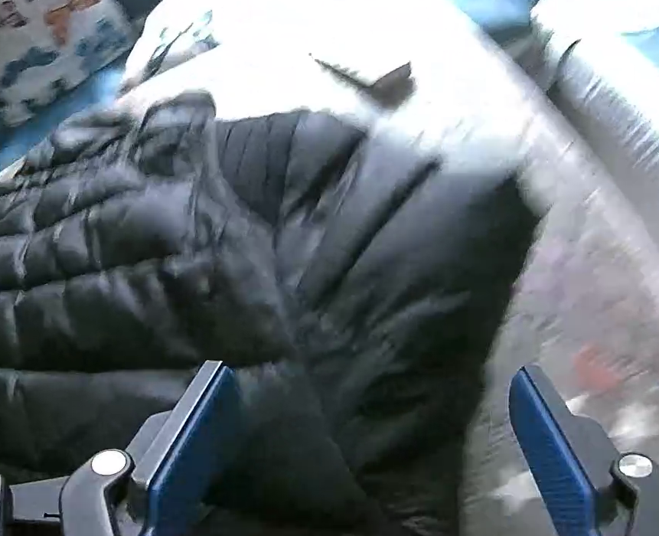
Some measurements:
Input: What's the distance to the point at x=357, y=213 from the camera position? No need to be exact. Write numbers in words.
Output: fifteen centimetres
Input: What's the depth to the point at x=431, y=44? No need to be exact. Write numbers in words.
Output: thirty-six centimetres
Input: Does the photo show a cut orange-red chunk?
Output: no
